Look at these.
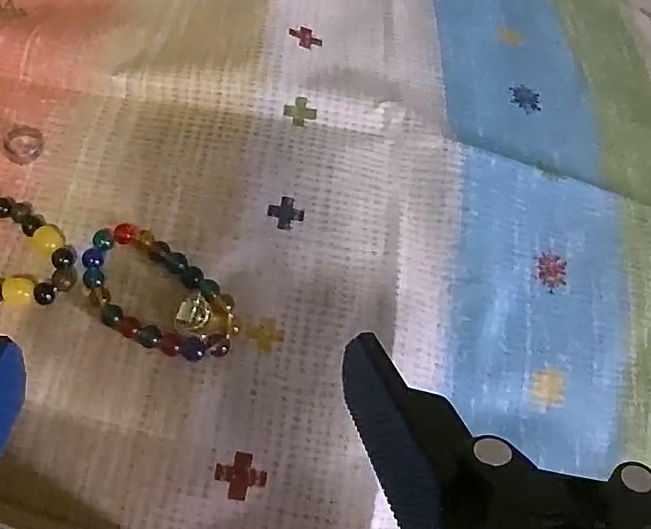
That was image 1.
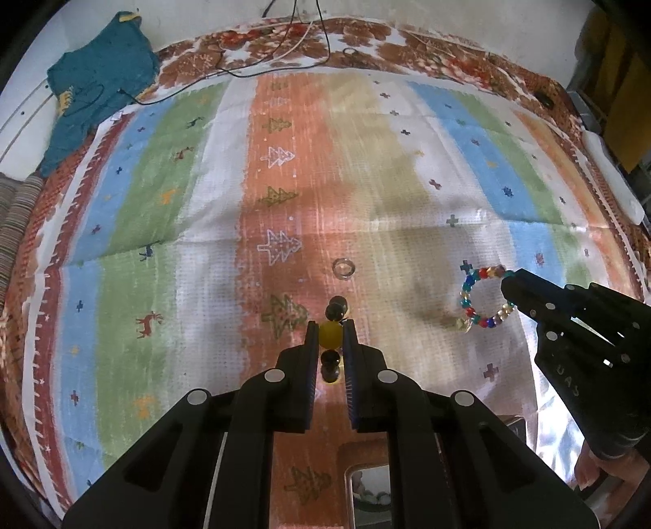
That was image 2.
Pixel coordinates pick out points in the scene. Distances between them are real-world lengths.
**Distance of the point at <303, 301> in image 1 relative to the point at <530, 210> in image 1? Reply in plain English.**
The estimated distance from the point at <303, 301> in image 1 to the point at <530, 210> in image 1 is 13.3 cm.

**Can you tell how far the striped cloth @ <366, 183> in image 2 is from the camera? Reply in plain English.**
The camera's distance to the striped cloth @ <366, 183> in image 2 comes out to 27.4 cm.

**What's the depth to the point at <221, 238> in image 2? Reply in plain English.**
The point at <221, 238> in image 2 appears at a camera distance of 22.9 cm.

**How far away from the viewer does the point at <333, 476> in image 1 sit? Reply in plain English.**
The point at <333, 476> in image 1 lies at roughly 20.1 cm from the camera.

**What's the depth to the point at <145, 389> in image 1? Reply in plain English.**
The point at <145, 389> in image 1 appears at a camera distance of 20.1 cm.

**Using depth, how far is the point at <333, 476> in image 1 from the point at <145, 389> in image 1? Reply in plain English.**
The actual distance between the point at <333, 476> in image 1 and the point at <145, 389> in image 1 is close to 8.2 cm.

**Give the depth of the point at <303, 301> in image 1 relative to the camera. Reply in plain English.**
From where the picture was taken, the point at <303, 301> in image 1 is about 22.8 cm away.

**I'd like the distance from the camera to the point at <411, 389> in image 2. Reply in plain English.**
The camera sees the point at <411, 389> in image 2 at a depth of 6.9 cm.

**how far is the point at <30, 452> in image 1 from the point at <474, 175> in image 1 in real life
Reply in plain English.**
The estimated distance from the point at <30, 452> in image 1 to the point at <474, 175> in image 1 is 24.0 cm.

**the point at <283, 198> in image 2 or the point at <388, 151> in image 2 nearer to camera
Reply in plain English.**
The nearer to the camera, of the point at <283, 198> in image 2 and the point at <388, 151> in image 2, is the point at <283, 198> in image 2.

